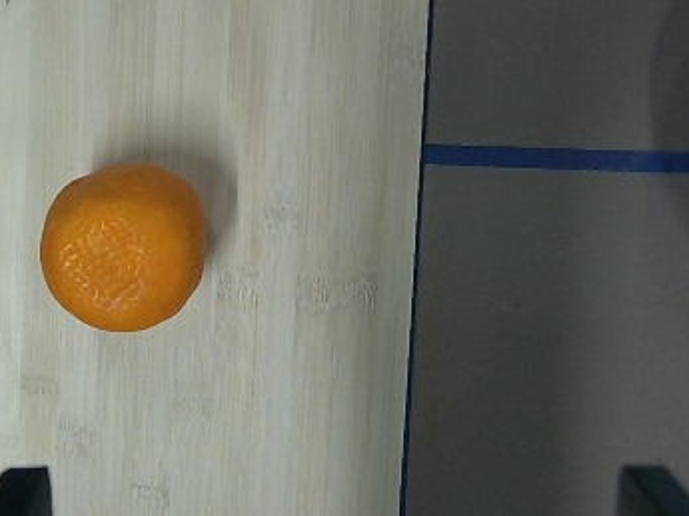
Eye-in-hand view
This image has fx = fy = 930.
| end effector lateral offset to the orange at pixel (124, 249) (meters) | 0.068 left |
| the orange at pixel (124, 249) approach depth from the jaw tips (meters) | 0.220 |
